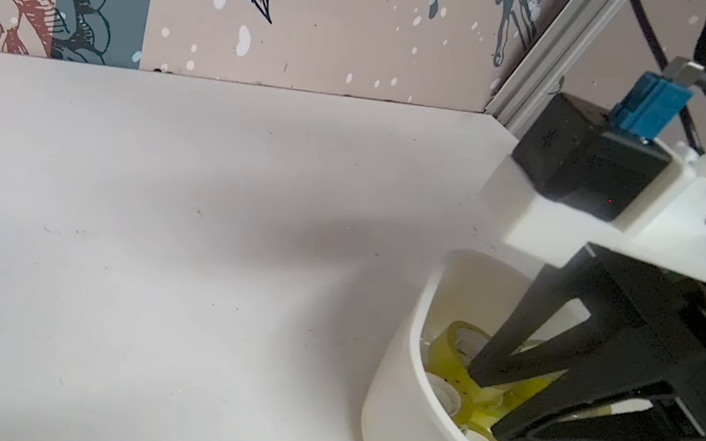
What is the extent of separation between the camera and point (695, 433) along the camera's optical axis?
0.843 ft

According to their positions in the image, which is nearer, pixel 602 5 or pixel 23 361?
pixel 23 361

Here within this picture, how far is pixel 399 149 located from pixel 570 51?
359 mm

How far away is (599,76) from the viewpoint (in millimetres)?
850

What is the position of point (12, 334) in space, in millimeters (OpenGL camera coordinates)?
(-160, -50, -222)

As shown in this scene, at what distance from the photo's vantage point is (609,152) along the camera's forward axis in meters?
0.205

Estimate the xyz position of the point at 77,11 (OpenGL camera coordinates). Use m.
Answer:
(-0.237, 0.174, -0.437)

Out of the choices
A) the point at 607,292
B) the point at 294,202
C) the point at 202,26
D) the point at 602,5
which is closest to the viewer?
the point at 607,292

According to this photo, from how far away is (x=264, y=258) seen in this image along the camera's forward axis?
0.369 meters

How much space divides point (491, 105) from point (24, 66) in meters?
0.704

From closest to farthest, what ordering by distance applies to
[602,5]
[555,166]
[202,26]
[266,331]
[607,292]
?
[555,166] < [607,292] < [266,331] < [202,26] < [602,5]

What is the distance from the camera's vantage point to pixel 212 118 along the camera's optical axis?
46.5 centimetres

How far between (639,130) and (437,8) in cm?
56.7

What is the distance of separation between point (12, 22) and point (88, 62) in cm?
7.6

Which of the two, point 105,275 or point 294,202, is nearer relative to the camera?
point 105,275

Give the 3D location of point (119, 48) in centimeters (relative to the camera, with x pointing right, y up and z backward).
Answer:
(-21.7, 15.5, -48.2)

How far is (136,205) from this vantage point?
33.6 cm

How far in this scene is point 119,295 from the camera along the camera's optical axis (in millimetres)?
276

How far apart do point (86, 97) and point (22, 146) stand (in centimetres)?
8.8

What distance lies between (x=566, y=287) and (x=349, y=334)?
0.129 m

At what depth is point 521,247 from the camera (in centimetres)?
21.9

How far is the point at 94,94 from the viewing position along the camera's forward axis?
39.8cm
